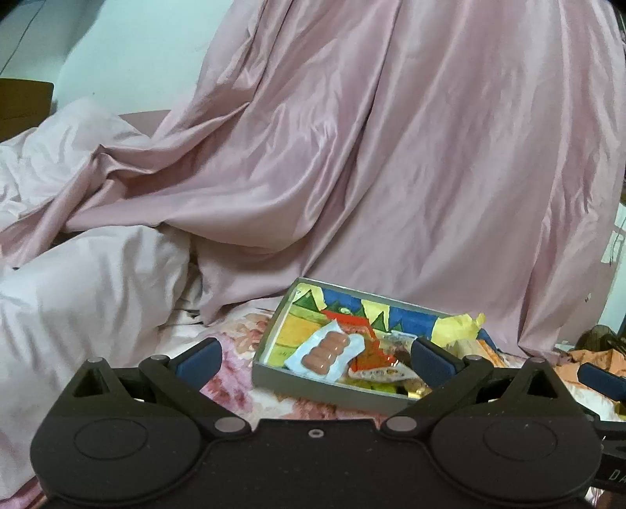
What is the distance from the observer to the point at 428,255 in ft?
1.901

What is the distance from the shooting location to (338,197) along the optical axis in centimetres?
49.1

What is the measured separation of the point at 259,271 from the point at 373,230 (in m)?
0.255

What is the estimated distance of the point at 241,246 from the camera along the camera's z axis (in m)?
0.453

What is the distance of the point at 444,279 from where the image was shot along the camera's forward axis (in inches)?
23.28

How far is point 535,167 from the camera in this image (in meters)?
0.474

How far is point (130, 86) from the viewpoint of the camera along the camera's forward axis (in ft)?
2.045

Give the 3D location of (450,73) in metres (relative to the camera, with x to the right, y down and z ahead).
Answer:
(0.309, -0.450, 0.509)

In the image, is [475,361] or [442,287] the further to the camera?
[442,287]

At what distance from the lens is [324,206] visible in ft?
1.619

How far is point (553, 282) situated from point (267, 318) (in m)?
0.687

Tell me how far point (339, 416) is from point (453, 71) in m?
0.720

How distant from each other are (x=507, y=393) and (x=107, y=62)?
118.3 centimetres

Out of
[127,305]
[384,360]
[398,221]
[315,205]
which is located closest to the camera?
[127,305]

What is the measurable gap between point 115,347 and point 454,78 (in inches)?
30.83

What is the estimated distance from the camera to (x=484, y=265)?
22.84 inches

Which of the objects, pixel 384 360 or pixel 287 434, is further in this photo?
pixel 384 360

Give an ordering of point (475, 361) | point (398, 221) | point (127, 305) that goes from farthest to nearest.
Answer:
1. point (398, 221)
2. point (127, 305)
3. point (475, 361)

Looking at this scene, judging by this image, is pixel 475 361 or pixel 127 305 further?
pixel 127 305

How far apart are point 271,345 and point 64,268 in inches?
10.34

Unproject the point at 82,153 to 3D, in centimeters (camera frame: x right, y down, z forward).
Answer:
(-47.6, -23.7, 41.7)

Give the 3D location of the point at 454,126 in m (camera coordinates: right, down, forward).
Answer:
(0.297, -0.308, 0.526)

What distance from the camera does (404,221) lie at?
0.589 meters
